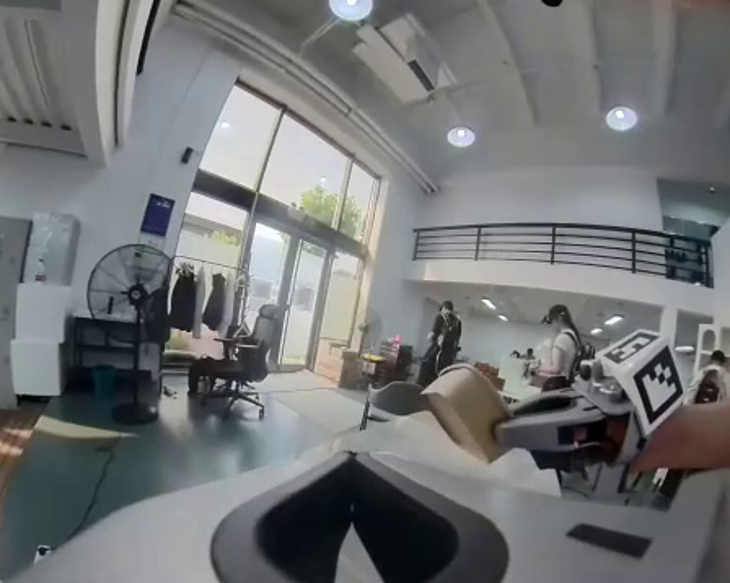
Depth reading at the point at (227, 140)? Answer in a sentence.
I'd say 3.03 m.
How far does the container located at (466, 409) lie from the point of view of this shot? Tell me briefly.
About 0.23 m from the camera.
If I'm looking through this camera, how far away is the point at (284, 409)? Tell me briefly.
Estimated at 2.43 m.
